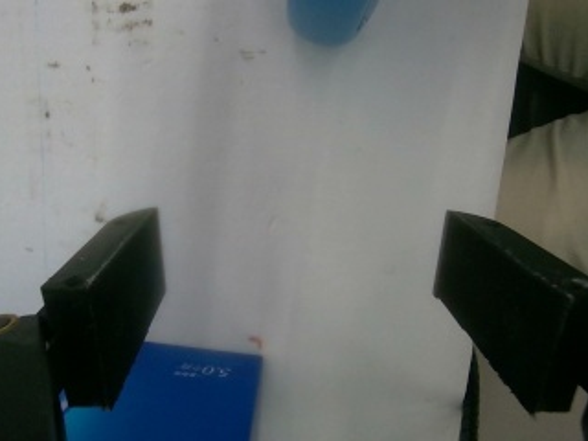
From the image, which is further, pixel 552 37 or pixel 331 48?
pixel 552 37

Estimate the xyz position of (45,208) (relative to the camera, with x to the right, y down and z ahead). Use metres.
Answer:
(-0.171, -0.008, 0.259)

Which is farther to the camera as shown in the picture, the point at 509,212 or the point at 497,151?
the point at 509,212

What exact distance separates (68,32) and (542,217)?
40.4cm

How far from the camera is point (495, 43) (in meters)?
0.245

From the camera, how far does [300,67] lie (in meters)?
0.246

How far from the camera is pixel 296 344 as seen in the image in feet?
0.900

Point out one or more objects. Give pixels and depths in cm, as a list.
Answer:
- blue box (175, 386): 22.9 cm

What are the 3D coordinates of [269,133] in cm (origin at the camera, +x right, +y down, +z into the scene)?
(-1.6, -5.5, 25.2)

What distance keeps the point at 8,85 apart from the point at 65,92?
0.040 m

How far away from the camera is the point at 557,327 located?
7.1cm

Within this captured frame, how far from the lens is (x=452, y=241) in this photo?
0.100 m

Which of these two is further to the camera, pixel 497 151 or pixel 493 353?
pixel 497 151

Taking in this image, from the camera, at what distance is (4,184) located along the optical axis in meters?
0.256

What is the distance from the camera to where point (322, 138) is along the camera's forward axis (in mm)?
253

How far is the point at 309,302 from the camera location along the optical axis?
0.884ft

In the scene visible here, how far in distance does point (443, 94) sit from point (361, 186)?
7.4cm

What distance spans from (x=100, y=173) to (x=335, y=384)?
215 mm
